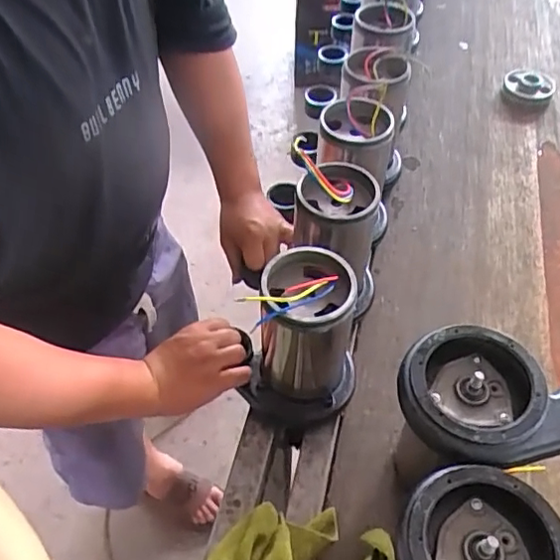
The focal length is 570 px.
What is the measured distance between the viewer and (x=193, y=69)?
0.673m

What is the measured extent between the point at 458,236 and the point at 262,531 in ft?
1.658

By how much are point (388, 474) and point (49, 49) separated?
52.2 cm

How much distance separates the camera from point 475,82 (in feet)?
3.716

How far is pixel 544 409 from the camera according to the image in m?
0.458

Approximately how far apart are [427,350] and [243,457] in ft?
0.805

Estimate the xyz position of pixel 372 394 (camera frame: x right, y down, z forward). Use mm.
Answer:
(108, 134, 668)

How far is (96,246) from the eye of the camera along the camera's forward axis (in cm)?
60.1

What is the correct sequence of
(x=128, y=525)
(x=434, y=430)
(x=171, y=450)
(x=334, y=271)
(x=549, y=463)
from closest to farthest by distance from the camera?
(x=434, y=430) → (x=334, y=271) → (x=549, y=463) → (x=128, y=525) → (x=171, y=450)

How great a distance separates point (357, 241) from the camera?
2.026 feet

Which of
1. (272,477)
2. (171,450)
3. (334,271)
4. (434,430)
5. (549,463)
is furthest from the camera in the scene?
(171,450)

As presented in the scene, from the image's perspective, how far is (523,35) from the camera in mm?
1277

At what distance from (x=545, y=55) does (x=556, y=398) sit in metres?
1.011

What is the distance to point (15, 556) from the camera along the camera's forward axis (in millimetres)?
299

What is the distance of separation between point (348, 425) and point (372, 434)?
3.0 cm

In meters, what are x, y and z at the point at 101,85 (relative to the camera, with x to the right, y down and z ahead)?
(-0.167, -0.181, 0.535)

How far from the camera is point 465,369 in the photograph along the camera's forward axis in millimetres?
506

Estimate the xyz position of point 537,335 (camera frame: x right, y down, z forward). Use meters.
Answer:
(0.328, 0.070, 0.728)

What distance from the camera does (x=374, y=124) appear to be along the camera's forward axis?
2.351 ft

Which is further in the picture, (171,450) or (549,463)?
(171,450)

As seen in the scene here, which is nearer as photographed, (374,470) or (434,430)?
(434,430)

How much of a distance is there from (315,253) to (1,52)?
0.315 m
